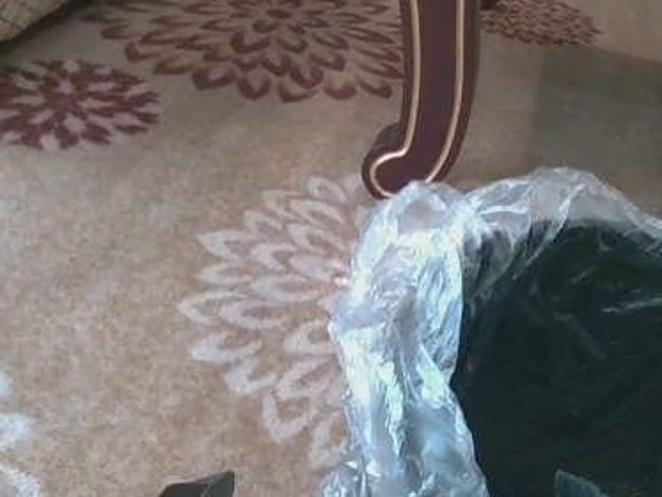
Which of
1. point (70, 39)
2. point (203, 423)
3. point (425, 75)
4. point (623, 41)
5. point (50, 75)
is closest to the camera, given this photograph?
point (203, 423)

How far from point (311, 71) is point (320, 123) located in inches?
5.69

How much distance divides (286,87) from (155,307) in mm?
451

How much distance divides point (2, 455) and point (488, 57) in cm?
92.4

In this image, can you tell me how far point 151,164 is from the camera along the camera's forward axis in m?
0.768

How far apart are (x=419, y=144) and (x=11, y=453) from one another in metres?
0.468

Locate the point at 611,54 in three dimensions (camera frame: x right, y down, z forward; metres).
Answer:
(0.480, -0.331, 1.215)

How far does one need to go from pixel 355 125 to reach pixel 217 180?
0.220 meters

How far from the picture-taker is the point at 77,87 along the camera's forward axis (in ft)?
2.892

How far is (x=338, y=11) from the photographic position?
1197mm

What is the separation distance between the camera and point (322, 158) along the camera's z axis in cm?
82.2

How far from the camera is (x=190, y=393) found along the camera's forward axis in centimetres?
52.5

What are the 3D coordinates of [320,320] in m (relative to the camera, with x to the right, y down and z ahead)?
(-0.009, 0.064, 0.611)

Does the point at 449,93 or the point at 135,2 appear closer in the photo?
the point at 449,93

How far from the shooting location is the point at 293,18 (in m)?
1.143

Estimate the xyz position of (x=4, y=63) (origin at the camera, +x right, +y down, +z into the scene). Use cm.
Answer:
(-40.2, -22.7, 90.5)

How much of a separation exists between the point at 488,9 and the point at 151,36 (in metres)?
0.636

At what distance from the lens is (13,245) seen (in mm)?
635

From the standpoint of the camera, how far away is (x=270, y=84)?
0.954 metres

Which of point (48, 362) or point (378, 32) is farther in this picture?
point (378, 32)

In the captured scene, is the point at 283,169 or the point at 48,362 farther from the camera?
the point at 283,169

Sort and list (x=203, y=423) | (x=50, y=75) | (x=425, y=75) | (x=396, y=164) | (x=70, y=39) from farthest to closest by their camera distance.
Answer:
(x=70, y=39) > (x=50, y=75) > (x=396, y=164) > (x=425, y=75) > (x=203, y=423)

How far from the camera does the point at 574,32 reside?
1277 millimetres
